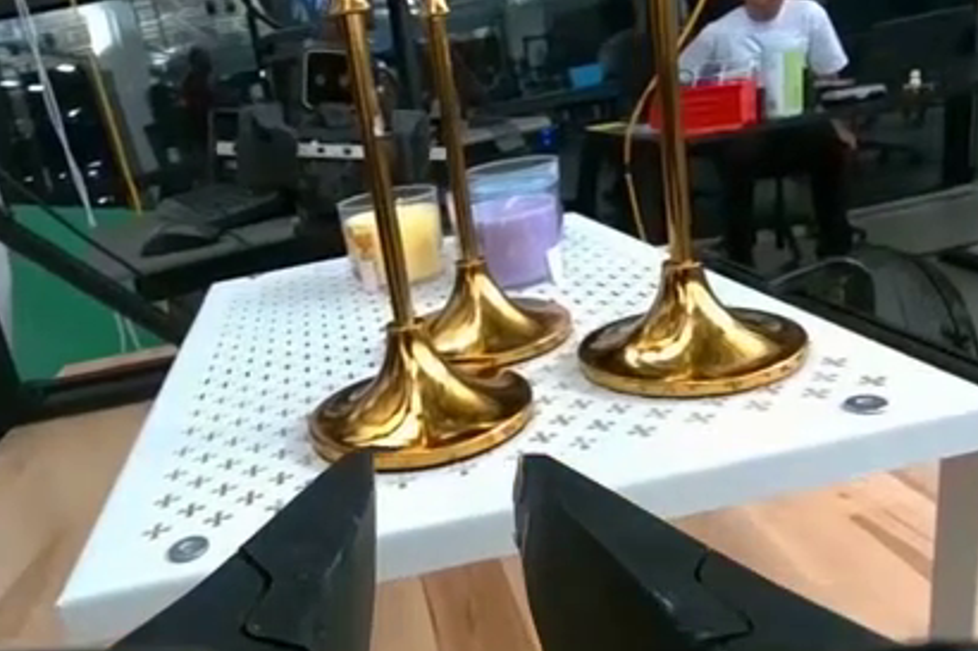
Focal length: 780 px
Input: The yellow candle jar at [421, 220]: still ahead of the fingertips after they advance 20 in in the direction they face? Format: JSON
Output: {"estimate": false}
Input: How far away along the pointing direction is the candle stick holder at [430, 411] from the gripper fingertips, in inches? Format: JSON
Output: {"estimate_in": 4}
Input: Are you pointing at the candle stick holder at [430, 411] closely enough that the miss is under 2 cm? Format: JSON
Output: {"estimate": false}
